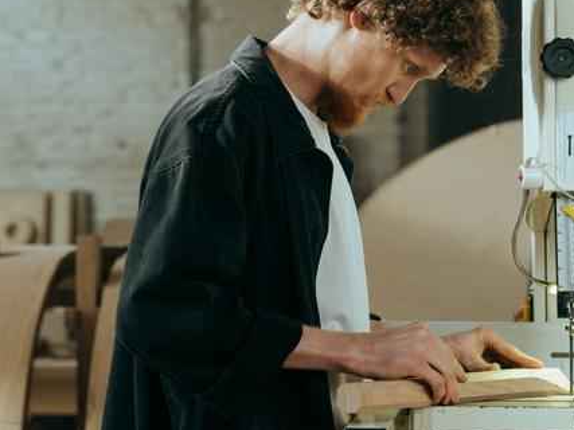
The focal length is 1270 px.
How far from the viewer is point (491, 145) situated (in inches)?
175

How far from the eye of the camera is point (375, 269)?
4389 mm

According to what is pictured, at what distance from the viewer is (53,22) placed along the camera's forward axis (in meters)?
5.76

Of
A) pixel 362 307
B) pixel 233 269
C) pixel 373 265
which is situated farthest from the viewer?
pixel 373 265

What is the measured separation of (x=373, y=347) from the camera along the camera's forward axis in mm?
1797

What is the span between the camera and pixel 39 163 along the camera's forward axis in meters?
5.76

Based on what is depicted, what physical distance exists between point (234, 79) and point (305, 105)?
16 centimetres

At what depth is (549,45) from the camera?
223 cm

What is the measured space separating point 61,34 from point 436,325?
12.1ft

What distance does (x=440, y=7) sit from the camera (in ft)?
6.20

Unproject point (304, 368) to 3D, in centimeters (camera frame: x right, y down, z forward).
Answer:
(2, 21, 177)

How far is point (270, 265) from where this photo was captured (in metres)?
1.82

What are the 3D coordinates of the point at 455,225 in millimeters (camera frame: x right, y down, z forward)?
(582, 35, 4405)

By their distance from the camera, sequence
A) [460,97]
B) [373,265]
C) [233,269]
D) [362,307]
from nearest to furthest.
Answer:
1. [233,269]
2. [362,307]
3. [373,265]
4. [460,97]

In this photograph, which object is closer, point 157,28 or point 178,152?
point 178,152

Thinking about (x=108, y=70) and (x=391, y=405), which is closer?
(x=391, y=405)

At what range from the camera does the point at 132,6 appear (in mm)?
5708

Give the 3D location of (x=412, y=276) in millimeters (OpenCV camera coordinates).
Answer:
(429, 209, 4365)

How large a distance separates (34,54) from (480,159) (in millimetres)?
2324

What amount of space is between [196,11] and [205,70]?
27 centimetres

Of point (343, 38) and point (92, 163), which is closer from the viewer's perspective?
point (343, 38)

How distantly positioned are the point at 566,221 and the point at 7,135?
398 cm

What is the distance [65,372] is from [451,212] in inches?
57.0
